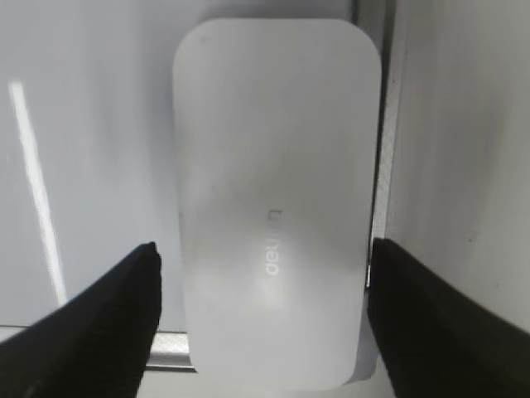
the eraser located at (277, 200) left-right offset ... Right by 0.5 centimeters.
end effector to the eraser located at (277, 200) axial ... 1.3 centimeters.
the eraser located at (277, 200) height off gripper centerline, wrist view ... Up by 1.6 centimeters.
